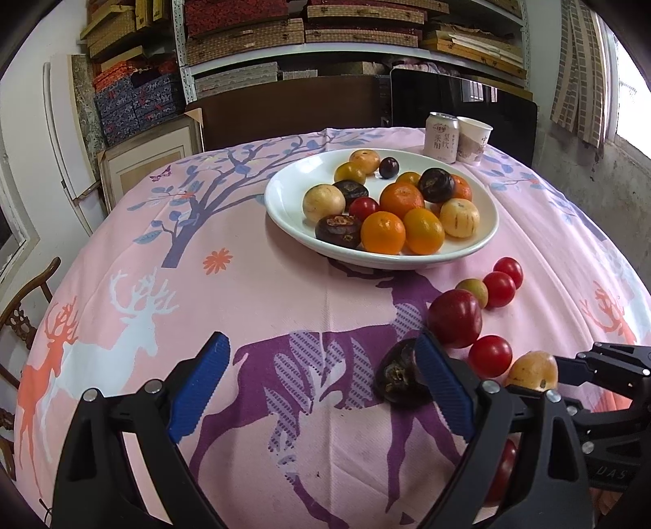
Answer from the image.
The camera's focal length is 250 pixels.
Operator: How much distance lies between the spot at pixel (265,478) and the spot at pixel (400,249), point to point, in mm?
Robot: About 184 mm.
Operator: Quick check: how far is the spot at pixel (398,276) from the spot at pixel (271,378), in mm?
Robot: About 128 mm.
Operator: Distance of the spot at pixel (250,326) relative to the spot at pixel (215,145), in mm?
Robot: About 1109 mm.
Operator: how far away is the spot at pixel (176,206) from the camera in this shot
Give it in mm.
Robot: About 332 mm.
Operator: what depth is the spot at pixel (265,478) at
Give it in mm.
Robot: About 99 mm.
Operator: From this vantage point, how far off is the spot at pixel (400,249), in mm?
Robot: About 189 mm.
